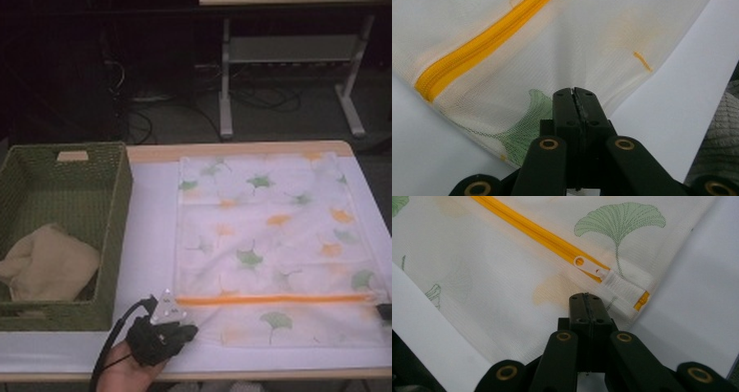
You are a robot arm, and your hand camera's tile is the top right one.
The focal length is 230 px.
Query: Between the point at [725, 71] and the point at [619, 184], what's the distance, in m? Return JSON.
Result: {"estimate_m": 0.137}
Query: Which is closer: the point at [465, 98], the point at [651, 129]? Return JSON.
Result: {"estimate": "point at [465, 98]"}
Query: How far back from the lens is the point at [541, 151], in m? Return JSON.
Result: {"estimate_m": 0.068}
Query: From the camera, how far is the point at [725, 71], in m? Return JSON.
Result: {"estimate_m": 0.156}
